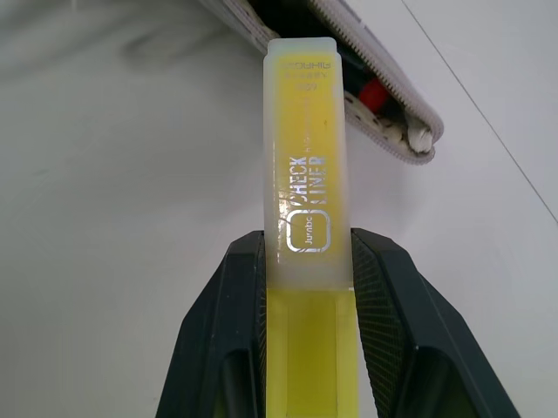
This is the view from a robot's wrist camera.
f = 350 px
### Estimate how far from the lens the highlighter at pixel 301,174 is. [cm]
Roughly 9.6 cm.

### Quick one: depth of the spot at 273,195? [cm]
The camera is 9.5 cm from the spot at 273,195.

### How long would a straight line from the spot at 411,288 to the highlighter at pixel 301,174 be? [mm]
~43 mm

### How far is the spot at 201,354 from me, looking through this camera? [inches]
That's 2.3 in.

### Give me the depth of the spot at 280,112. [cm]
The spot at 280,112 sits about 10.1 cm away.

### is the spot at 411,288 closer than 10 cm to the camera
yes

